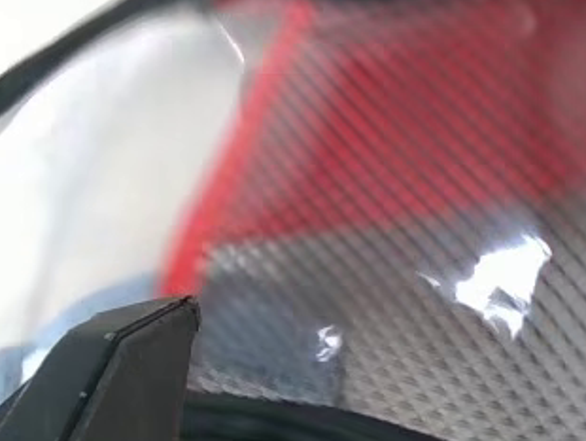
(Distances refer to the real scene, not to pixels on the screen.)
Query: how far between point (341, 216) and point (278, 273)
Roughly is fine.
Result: 0.02 meters
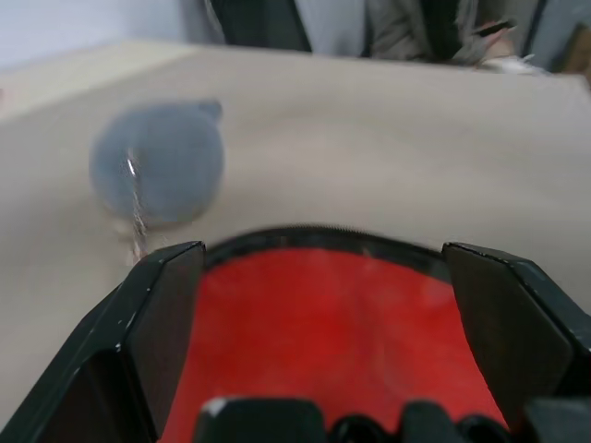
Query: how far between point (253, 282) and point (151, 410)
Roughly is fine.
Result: 0.12 meters
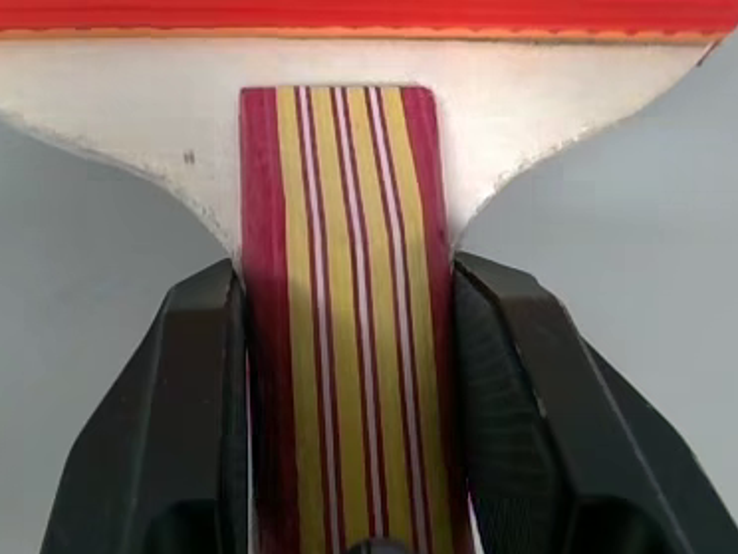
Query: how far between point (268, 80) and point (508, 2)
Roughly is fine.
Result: 0.03 meters
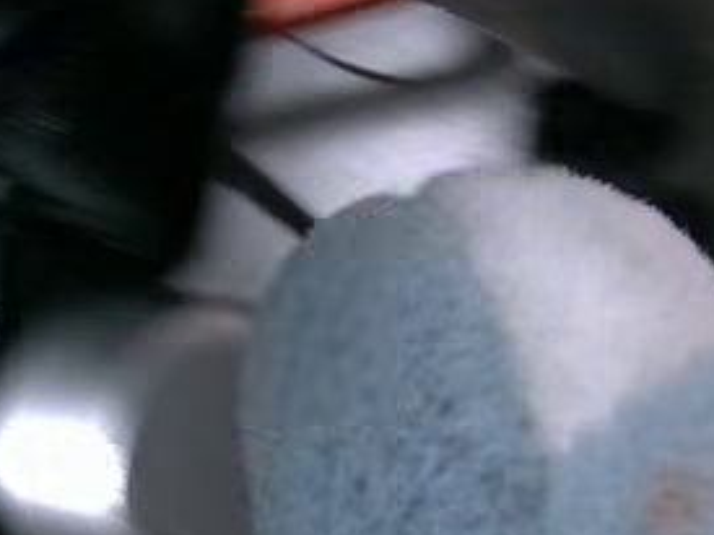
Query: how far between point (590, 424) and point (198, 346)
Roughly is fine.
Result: 0.20 meters
